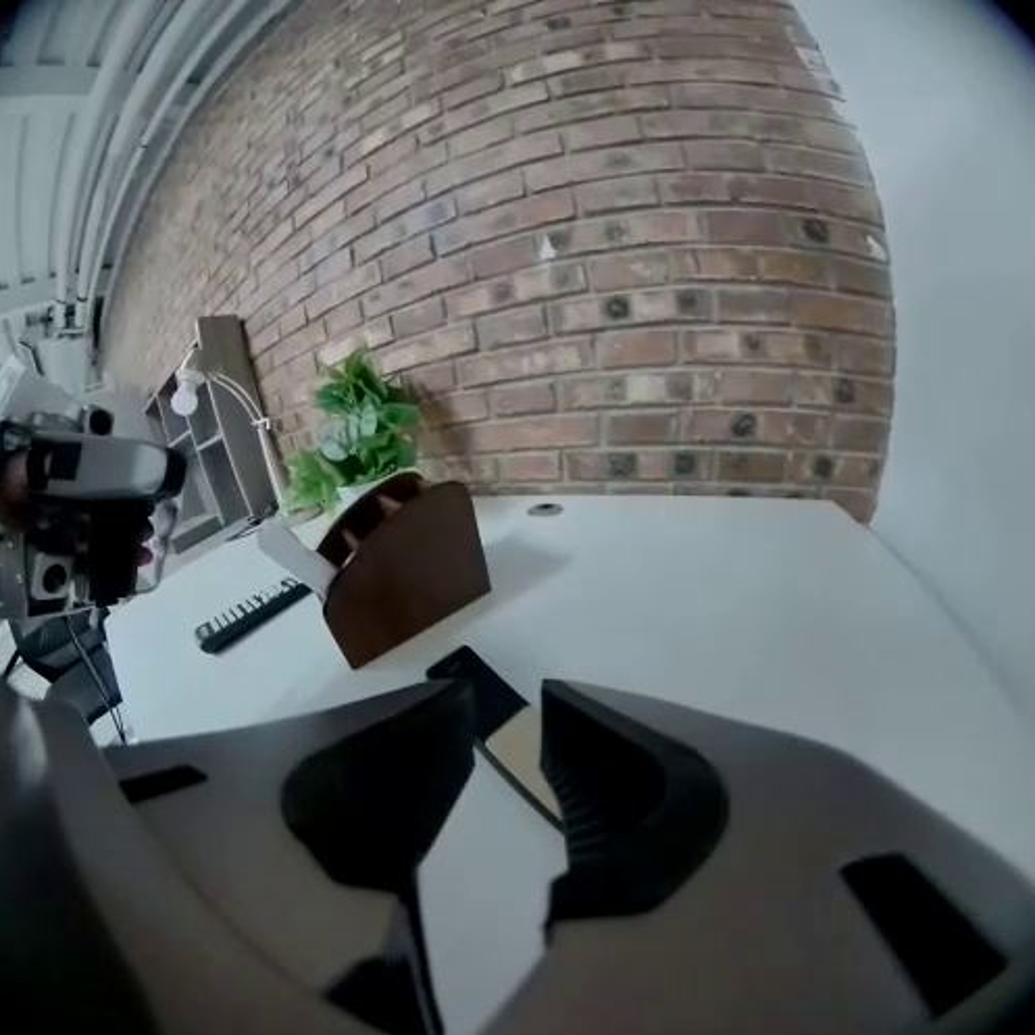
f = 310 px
How about the holder, does it exceed 7 cm across? yes
What distance is the holder from the camera at? I need it in centimeters. Digits only. 25.2
What's the camera depth reading for the remote? I need it in centimeters. Digits only. 31.5
